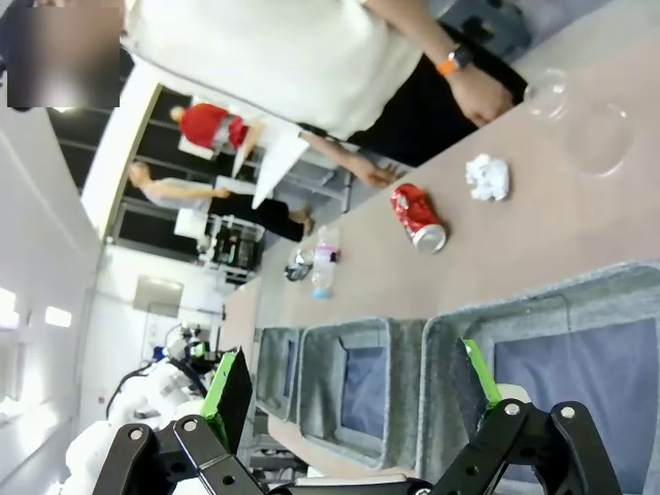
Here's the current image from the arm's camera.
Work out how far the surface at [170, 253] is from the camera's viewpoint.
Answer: It's 533.6 centimetres away.
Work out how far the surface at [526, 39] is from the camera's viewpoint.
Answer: It's 153.8 centimetres away.
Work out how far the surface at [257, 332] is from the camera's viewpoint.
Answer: It's 173.0 centimetres away.
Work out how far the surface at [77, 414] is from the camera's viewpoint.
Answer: It's 407.2 centimetres away.
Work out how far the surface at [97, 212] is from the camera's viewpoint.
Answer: It's 493.4 centimetres away.
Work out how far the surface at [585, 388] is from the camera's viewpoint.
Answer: It's 28.4 centimetres away.
